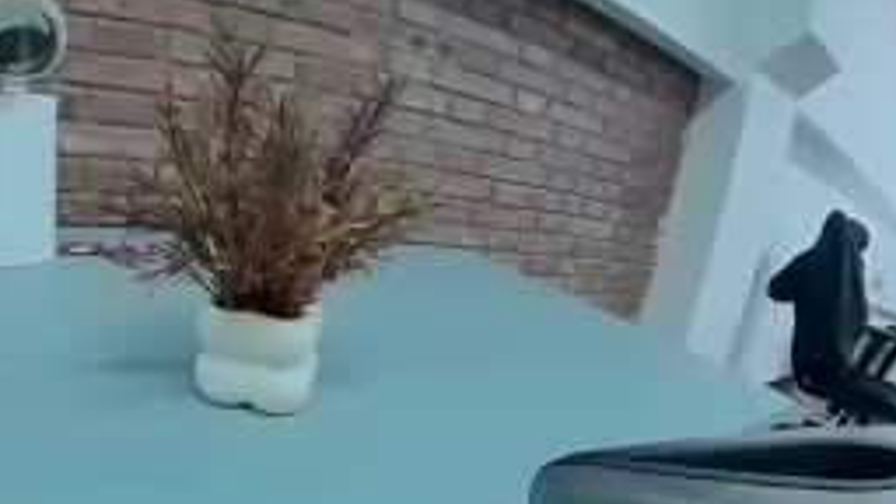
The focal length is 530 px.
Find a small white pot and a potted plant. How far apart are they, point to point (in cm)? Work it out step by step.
Small white pot: at (257, 358), depth ≈ 36.9 cm
Potted plant: at (264, 204), depth ≈ 30.7 cm
Gap in the image plane ≈ 9.9 cm
Depth gap = 36.9 - 30.7 = 6.2 cm
Total distance = √(gap in the image plane² + depth gap²) = √(9.9² + 6.2²) = 11.7 cm
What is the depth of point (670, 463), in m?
0.108
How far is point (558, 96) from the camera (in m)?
1.228
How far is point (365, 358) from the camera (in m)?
0.518
